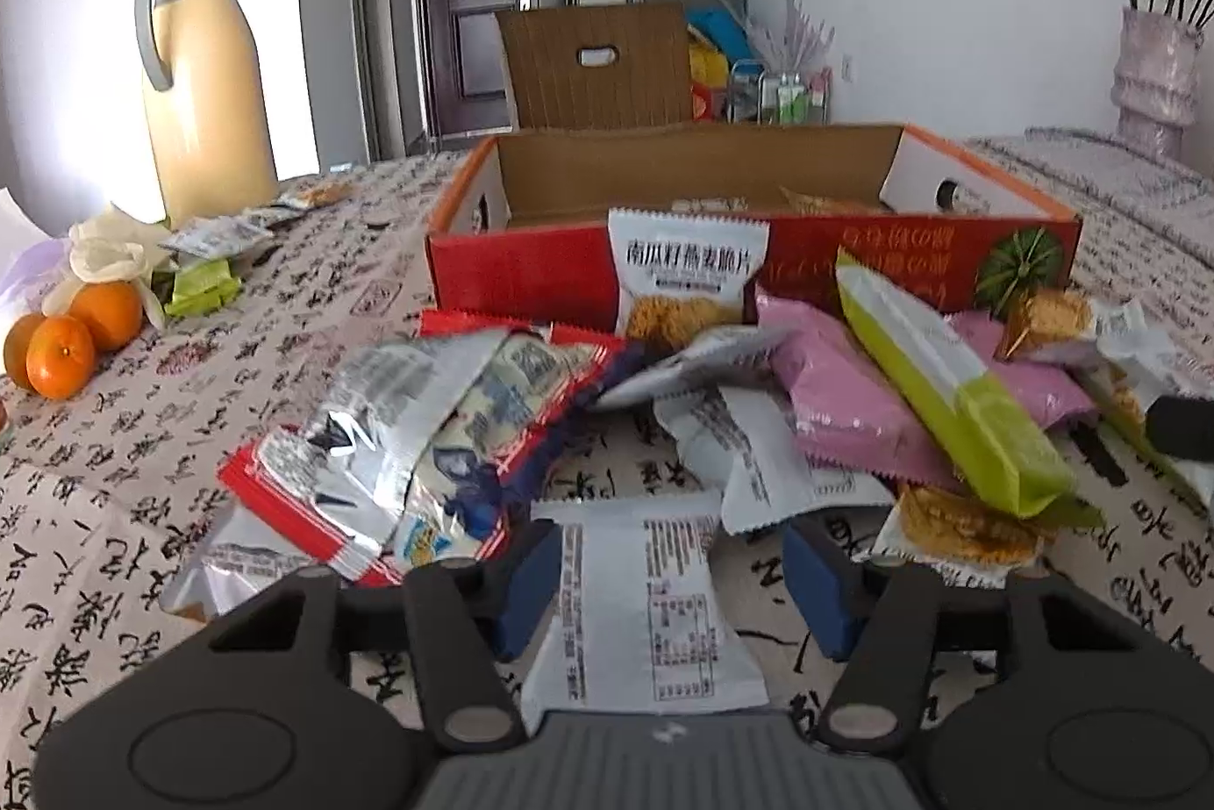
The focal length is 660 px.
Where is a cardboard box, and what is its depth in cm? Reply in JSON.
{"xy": [582, 67], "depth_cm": 118.6}
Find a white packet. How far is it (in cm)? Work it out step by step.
Pixel: (719, 352)
Endpoints: (609, 390), (787, 330)
Size in pixels = sqrt((787 - 609)^2 + (390 - 330)^2) = 188 px
Real size: about 6.9 cm
Distance = focal length * real size / size in pixels = 660 * 6.9 / 188 = 24.2 cm
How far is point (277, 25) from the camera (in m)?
2.083
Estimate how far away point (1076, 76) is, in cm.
95.2
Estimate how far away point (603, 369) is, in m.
0.253
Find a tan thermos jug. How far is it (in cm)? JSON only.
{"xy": [203, 90], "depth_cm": 48.5}
